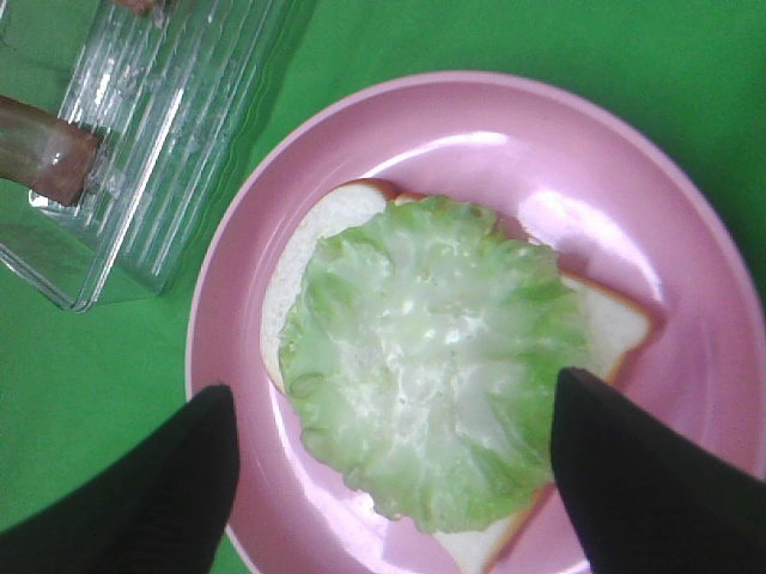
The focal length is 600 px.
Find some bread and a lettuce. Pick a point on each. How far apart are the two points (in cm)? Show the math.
Bread: pixel (597, 321), depth ≈ 19.5 cm
Lettuce: pixel (436, 355), depth ≈ 21.4 cm
Difference across the image ≈ 5.3 cm
Depth difference = 21.4 − 19.5 = 1.9 cm
Total distance = √(difference across the image² + depth difference²) = √(5.3² + 1.9²) = 5.6 cm
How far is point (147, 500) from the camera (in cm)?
7.9
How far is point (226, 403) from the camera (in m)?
0.112
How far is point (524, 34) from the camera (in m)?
0.233
